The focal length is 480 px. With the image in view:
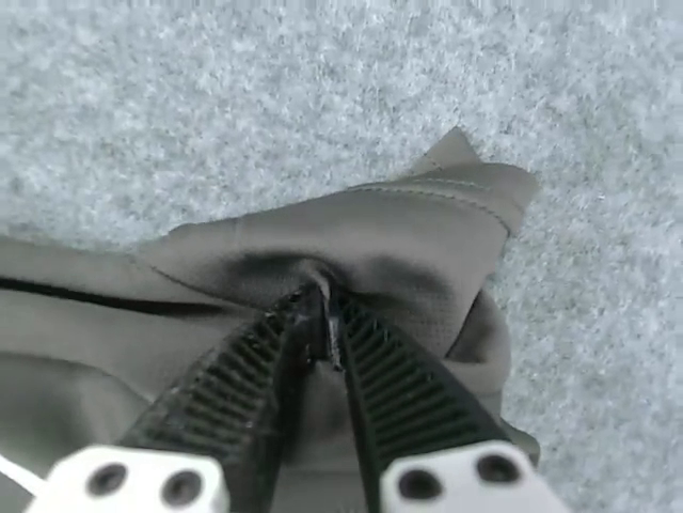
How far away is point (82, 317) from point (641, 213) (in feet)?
0.562

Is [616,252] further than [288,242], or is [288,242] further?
[616,252]

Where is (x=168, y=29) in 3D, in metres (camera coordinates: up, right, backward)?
(0.058, -0.044, -0.127)

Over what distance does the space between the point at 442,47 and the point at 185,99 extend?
0.246 ft

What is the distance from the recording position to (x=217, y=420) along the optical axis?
86 millimetres

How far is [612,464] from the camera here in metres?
0.161

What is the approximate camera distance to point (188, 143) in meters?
0.129

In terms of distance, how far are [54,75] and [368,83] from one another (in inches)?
3.22

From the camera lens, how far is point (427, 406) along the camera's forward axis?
89 mm

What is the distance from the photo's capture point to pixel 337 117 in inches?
5.40

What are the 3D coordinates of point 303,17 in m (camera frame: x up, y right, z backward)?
(0.064, -0.009, -0.135)

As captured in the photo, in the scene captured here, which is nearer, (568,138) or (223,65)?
(223,65)

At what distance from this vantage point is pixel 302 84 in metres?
0.135

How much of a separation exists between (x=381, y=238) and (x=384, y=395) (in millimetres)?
49

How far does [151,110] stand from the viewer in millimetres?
127

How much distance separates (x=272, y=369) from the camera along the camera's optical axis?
0.331 feet

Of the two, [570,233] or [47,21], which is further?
[570,233]

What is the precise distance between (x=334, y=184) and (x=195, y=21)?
5.6cm

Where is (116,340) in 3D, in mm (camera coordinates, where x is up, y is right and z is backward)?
(-24, -57, -126)

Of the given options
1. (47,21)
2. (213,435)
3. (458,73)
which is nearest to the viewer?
(213,435)

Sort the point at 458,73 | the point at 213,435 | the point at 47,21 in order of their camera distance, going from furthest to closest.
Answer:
the point at 458,73
the point at 47,21
the point at 213,435

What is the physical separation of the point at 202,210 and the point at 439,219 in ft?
0.215

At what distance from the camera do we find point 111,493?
6.9cm
